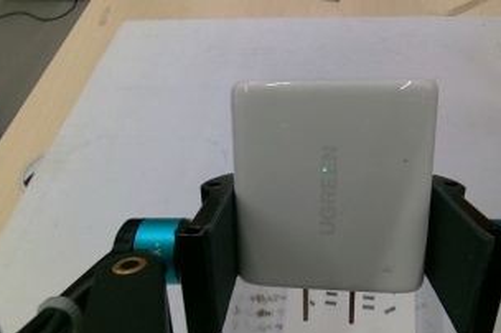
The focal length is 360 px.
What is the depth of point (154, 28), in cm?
46.0
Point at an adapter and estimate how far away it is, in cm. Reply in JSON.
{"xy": [333, 137], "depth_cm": 7.6}
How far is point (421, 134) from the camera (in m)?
0.074
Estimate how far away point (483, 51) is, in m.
0.379
